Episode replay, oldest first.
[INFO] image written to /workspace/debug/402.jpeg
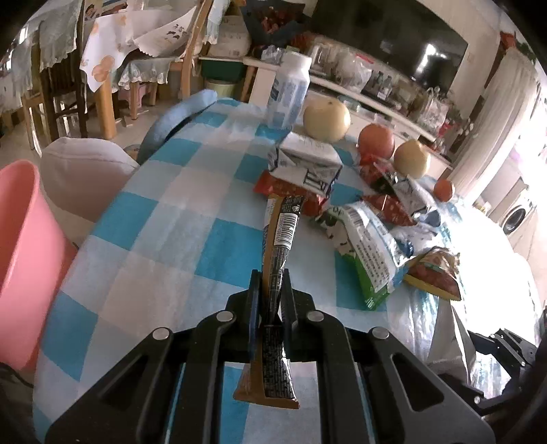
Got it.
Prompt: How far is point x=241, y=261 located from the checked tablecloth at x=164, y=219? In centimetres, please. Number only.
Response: 7.4

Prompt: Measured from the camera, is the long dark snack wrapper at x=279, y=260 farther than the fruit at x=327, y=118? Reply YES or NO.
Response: NO

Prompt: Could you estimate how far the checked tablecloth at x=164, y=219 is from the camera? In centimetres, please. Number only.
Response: 16.0

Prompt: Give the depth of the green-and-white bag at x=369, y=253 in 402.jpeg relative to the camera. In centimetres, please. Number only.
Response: 16.0

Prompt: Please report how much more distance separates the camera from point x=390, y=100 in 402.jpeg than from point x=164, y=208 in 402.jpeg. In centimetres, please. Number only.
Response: 94.3

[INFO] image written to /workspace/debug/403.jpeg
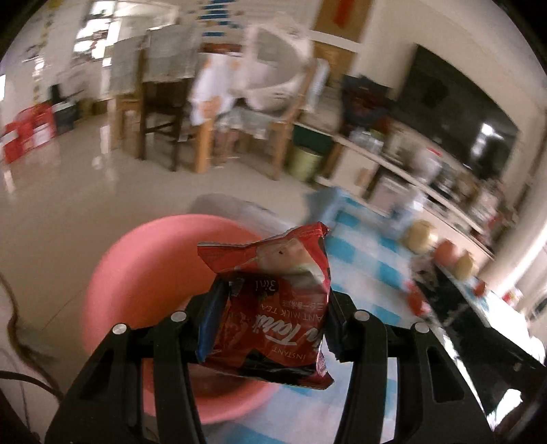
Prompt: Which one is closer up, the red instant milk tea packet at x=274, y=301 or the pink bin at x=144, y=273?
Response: red instant milk tea packet

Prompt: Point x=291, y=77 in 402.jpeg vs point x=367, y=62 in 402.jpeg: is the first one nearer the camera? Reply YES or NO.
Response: YES

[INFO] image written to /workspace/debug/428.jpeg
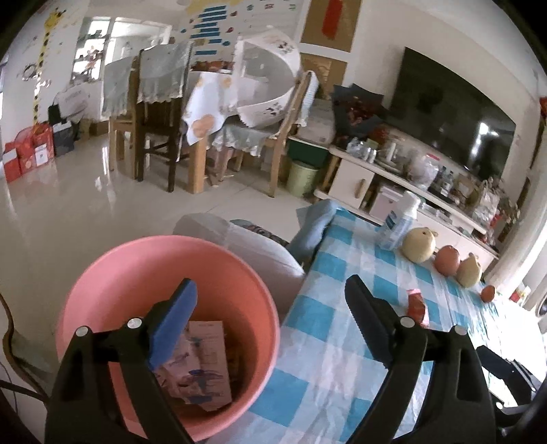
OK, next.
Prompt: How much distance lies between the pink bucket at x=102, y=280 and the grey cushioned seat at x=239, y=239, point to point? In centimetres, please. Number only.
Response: 20.7

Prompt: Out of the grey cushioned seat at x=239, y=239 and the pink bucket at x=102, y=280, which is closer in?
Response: pink bucket

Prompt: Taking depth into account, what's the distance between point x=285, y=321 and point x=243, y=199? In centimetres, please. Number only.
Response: 118.2

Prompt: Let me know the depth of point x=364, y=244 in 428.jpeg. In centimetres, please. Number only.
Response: 40.5

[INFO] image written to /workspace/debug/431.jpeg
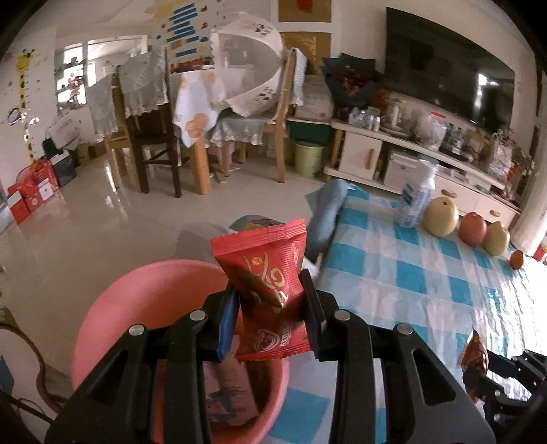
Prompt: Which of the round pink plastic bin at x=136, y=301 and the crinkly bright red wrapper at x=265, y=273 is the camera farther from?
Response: round pink plastic bin

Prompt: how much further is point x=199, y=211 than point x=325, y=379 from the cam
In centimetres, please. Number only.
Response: 99.8

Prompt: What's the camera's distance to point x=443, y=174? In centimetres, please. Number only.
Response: 101.7

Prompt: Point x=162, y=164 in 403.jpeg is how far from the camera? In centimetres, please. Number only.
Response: 128.1

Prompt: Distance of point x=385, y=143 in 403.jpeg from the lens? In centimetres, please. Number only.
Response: 122.7

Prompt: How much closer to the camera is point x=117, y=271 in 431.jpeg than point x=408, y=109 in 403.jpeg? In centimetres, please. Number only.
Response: 33.3

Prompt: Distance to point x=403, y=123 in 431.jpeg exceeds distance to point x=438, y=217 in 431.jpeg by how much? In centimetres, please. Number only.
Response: 74.1

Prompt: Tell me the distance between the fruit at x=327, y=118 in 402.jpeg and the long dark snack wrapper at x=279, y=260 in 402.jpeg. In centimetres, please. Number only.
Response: 27.5

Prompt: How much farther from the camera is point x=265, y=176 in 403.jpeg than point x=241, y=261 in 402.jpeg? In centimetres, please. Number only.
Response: 132.3

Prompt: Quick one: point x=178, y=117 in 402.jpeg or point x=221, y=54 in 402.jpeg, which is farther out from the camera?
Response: point x=221, y=54 in 402.jpeg

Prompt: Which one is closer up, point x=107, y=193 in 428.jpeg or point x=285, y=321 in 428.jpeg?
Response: point x=285, y=321 in 428.jpeg

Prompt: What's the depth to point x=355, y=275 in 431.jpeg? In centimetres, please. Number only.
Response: 26.4

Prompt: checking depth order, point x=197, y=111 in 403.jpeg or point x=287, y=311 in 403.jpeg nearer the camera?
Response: point x=287, y=311 in 403.jpeg

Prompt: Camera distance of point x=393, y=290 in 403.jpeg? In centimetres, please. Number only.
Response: 30.3

